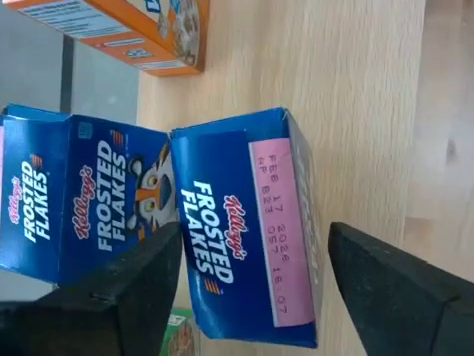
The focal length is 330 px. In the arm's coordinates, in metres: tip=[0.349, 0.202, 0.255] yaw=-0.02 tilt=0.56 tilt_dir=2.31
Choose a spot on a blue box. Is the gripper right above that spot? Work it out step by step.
Blue box: at (239, 250)
Where the gripper would land: (256, 235)
Gap right in the picture: about -0.001 m
Gap up in the picture: about -0.003 m
Picture right, in the arm's axes = (cos(yaw), sin(yaw)) = (cos(-0.02), sin(-0.02)) = (1.000, -0.020)
Picture up, in the arm's axes = (-sin(yaw), cos(yaw)) = (0.020, 1.000)
Move = gap right * picture right + gap up * picture up = -0.001 * (1.000, -0.020) + (-0.003) * (0.020, 1.000) = (-0.001, -0.003) m
Goal = tip + move = (0.349, 0.202) + (-0.001, -0.003) = (0.348, 0.199) m
Length of the move = sqrt((-0.001)^2 + (-0.003)^2) = 0.003 m
Lined up (within 0.02 m)? 0.003 < 0.02, so yes
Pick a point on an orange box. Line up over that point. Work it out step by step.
Orange box: at (120, 32)
Where the gripper would land: (256, 235)
Gap right in the picture: about -0.078 m
Gap up in the picture: about 0.096 m
Picture right, in the arm's axes = (cos(yaw), sin(yaw)) = (cos(-0.02), sin(-0.02)) = (1.000, -0.020)
Picture up, in the arm's axes = (-sin(yaw), cos(yaw)) = (0.020, 1.000)
Move = gap right * picture right + gap up * picture up = -0.078 * (1.000, -0.020) + 0.096 * (0.020, 1.000) = (-0.076, 0.098) m
Goal = tip + move = (0.349, 0.202) + (-0.076, 0.098) = (0.273, 0.300) m
Length of the move = sqrt((-0.076)^2 + 0.098^2) = 0.124 m
Lined up already (within 0.02 m)? 0.124 >= 0.02, so no
